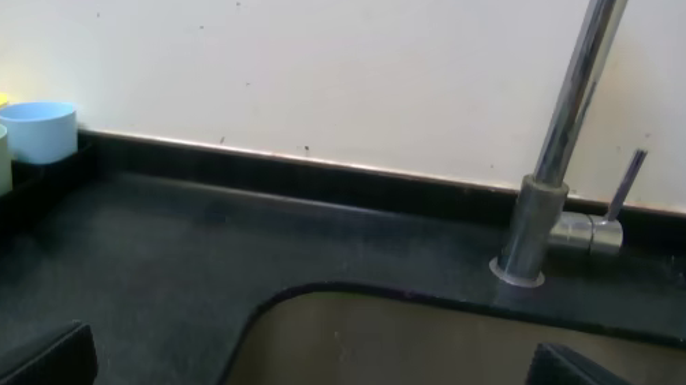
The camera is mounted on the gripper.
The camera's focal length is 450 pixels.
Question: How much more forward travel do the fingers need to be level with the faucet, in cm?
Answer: 26.5 cm

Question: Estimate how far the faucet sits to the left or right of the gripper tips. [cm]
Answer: 19.9 cm right

